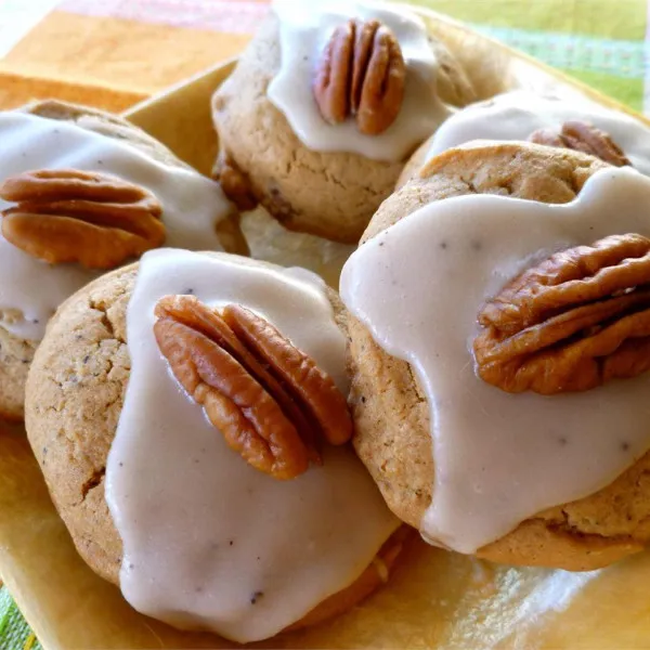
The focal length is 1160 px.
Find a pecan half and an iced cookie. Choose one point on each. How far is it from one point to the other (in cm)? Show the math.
Pecan half: pixel (251, 385), depth ≈ 18.1 cm
Iced cookie: pixel (211, 444), depth ≈ 18.3 cm
Gap in the image plane ≈ 1.2 cm
Depth gap = 18.3 - 18.1 = 0.2 cm
Straight-line distance = sqrt(gap in the image plane^2 + depth gap^2) = sqrt(1.2^2 + 0.2^2) = 1.2 cm
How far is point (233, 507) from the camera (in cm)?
18.2
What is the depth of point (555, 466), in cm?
16.8
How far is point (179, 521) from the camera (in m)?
0.182
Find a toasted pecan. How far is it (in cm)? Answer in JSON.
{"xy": [361, 76], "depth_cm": 23.7}
